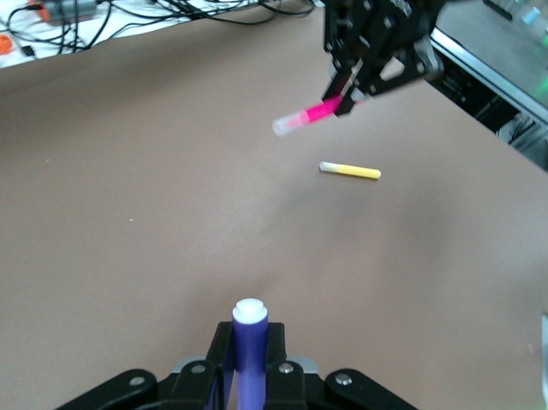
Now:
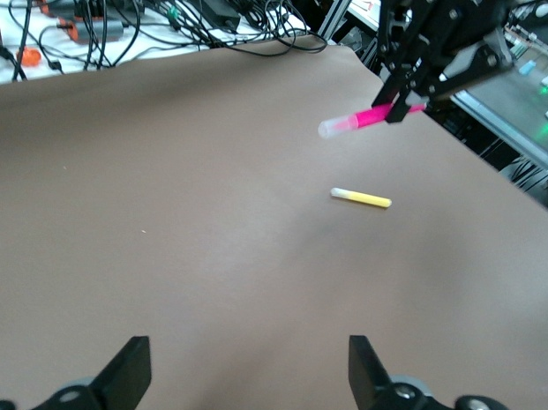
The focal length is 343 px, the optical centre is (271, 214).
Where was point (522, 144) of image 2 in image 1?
[522, 101]
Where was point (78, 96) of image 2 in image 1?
[56, 83]
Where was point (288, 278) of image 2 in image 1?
[277, 256]
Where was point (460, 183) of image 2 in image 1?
[453, 148]
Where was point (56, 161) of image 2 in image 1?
[38, 154]
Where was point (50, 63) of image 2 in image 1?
[22, 48]
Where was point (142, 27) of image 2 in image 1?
[117, 2]
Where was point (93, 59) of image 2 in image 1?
[67, 41]
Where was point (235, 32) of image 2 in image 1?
[216, 0]
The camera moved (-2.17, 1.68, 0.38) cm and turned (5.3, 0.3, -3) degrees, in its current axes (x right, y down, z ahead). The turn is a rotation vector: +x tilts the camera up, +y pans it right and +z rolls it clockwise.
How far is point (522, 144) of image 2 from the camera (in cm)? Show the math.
In image 1: (522, 101)
Lens distortion: small
Without the rotation = (522, 101) rotated by (-5.3, -0.3, 3) degrees = (518, 148)
Disparity in x = 518 - 522 = -4 px, too small to triangulate
Depth by eye ≈ 156.1 cm
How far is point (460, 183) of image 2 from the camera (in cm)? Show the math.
In image 1: (453, 148)
Lens distortion: small
Without the rotation = (453, 148) rotated by (-5.3, -0.3, 3) degrees = (451, 190)
Disparity in x = 451 - 460 = -9 px, too small to triangulate
Depth by eye ≈ 89.8 cm
